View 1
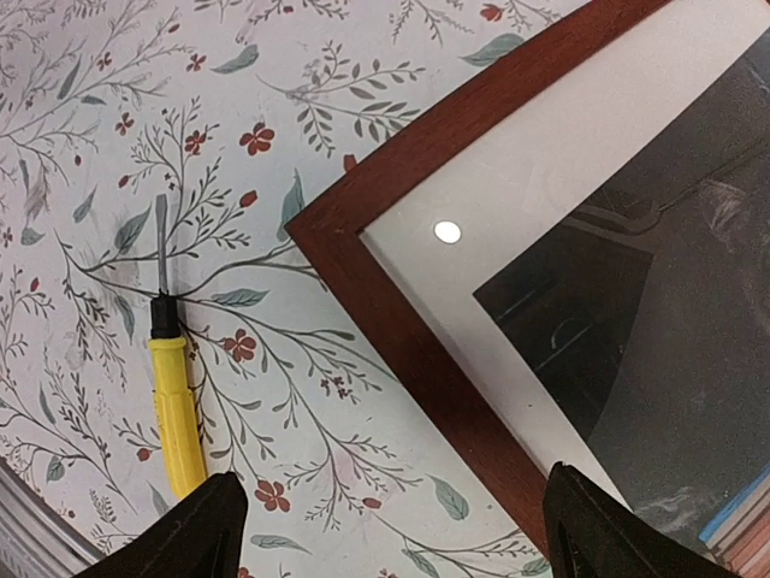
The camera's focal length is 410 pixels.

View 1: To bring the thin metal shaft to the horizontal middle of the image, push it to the right.
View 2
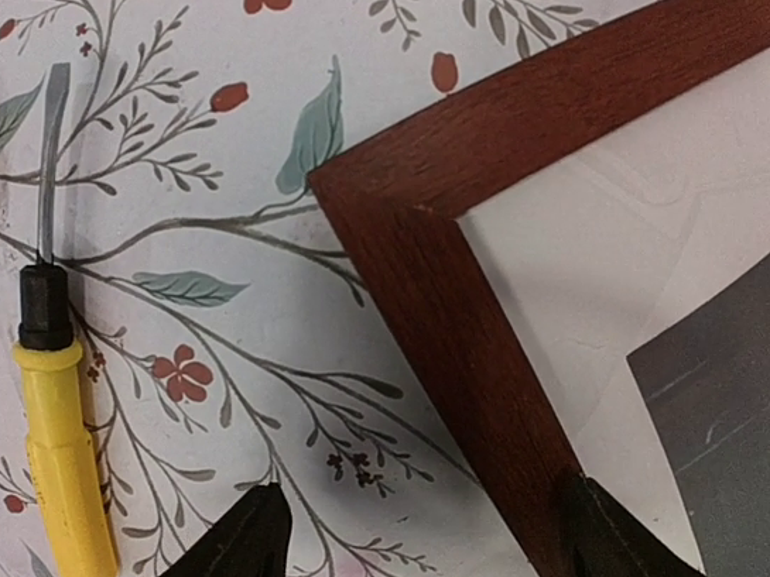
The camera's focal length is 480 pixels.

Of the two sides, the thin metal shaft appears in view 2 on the left.
